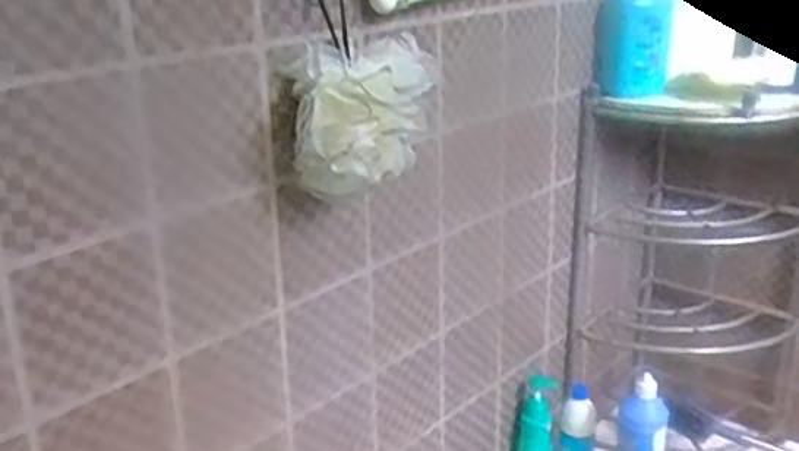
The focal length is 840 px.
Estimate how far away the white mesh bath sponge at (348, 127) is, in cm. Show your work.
Edge pixels: (326, 44), (327, 201)
Real size ~ 16.3 cm
Apparent size = sqrt((327 - 326)**2 + (201 - 44)**2) = 157 px
Distance = focal length * real size / apparent size = 840 * 16.3 / 157 = 87.2 cm
